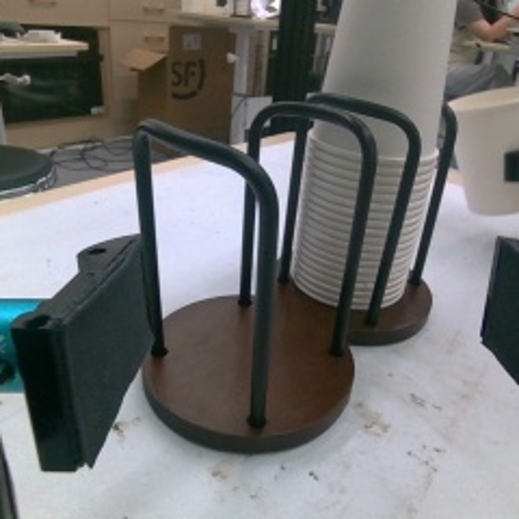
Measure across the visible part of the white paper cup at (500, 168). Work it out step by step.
Actual span ≈ 10.5 cm
Opposite edges: (500, 89), (500, 213)
Apparent span = 213 − 89 = 124 px
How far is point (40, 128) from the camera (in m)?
2.513
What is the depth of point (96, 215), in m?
0.399
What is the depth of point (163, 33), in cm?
287.3
